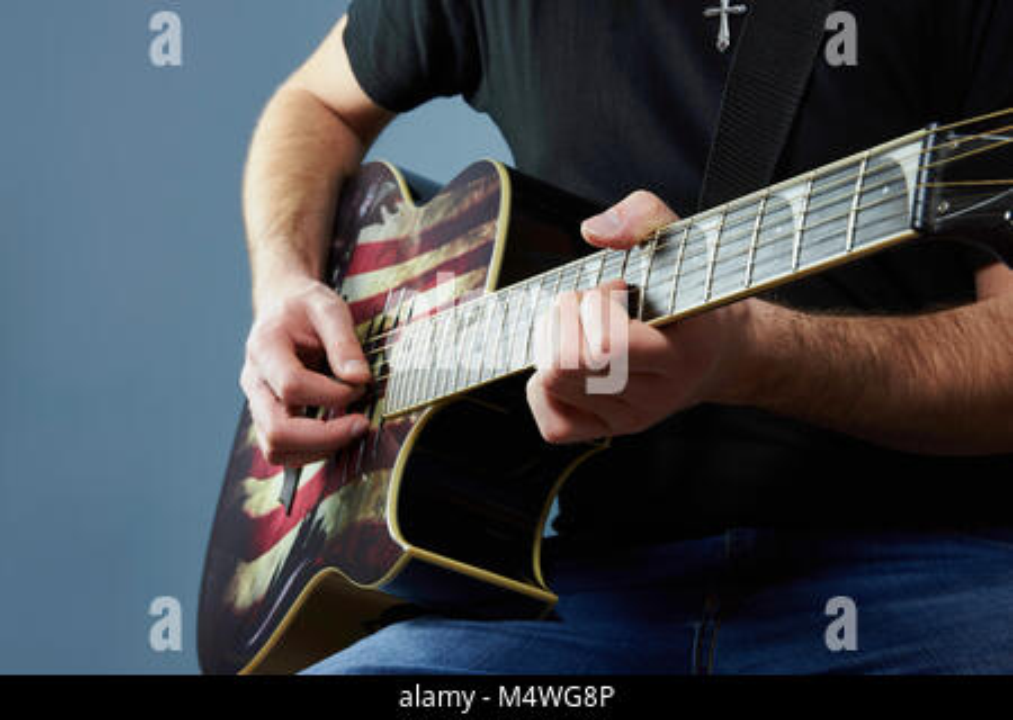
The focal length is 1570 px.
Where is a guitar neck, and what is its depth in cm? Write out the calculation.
Pixel: (678, 266)
Opposite edges: (390, 374), (921, 172)
Span in pixels = sqrt((921 - 390)^2 + (374 - 172)^2) = 568 px
Real span: about 38.7 cm
Distance from the camera = focal length * real span / span in pixels = 1570 * 38.7 / 568 = 107.0 cm
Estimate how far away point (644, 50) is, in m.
1.43
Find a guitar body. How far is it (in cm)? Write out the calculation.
Pixel: (410, 464)
Opposite edges: (302, 667), (514, 172)
Span in pixels = sqrt((514 - 302)^2 + (667 - 172)^2) = 538 px
Real span: about 46.6 cm
Distance from the camera = focal length * real span / span in pixels = 1570 * 46.6 / 538 = 136.0 cm
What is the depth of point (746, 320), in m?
1.12
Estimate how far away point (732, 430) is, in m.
1.32
